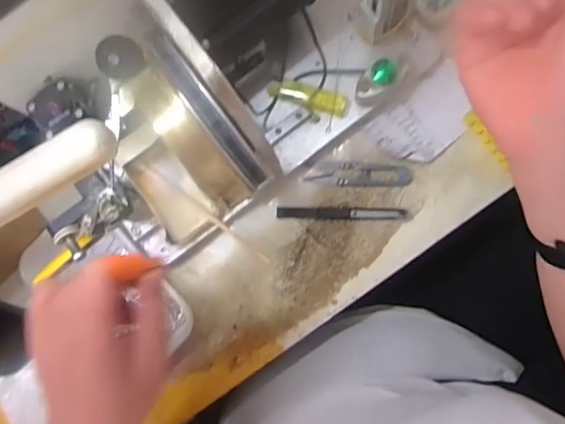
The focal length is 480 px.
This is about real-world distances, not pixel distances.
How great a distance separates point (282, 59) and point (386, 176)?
0.504 feet

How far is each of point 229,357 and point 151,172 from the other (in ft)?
0.64

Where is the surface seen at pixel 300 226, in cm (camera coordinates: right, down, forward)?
(1.8, 1.4, 46.7)

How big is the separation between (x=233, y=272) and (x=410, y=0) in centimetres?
29.8

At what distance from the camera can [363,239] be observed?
459 mm

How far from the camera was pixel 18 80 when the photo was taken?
1.237ft

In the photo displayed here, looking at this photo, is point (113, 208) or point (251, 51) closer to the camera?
point (113, 208)

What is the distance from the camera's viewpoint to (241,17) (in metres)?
0.38

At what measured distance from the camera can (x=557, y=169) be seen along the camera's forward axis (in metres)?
0.28

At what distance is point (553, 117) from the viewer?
0.27m

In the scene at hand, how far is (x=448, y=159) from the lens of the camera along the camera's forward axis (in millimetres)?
454

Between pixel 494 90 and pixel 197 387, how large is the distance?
366 mm

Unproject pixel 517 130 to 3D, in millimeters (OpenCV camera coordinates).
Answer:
(144, -50, 293)

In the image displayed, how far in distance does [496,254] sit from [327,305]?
0.702 ft

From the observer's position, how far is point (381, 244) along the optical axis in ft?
1.50

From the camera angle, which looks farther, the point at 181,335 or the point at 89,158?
the point at 181,335

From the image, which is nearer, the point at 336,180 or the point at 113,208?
the point at 113,208

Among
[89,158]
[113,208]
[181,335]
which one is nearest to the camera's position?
[89,158]

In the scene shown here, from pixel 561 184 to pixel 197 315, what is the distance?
33.2 centimetres

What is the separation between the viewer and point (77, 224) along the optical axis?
14.23 inches

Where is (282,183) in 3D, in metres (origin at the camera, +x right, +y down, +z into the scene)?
(0.000, -0.028, 0.472)

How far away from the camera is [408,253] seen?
0.45 meters

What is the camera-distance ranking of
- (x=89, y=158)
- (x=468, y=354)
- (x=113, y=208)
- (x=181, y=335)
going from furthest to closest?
(x=468, y=354)
(x=181, y=335)
(x=113, y=208)
(x=89, y=158)
